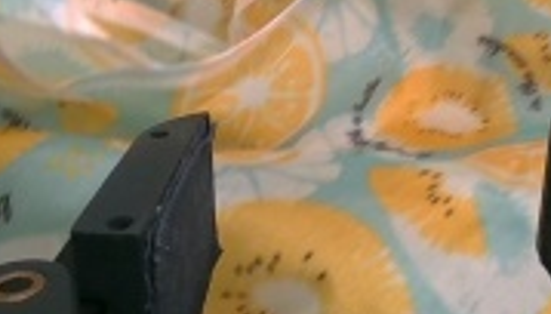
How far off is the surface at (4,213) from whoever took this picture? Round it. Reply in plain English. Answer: The z-distance from the camera to the surface at (4,213) is 0.14 metres.
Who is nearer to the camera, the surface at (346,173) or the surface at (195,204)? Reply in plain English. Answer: Measured from the camera, the closer of the surface at (346,173) and the surface at (195,204) is the surface at (195,204).
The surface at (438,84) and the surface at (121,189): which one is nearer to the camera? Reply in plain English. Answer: Looking at the surface at (438,84) and the surface at (121,189), what sits nearer the lens is the surface at (121,189).
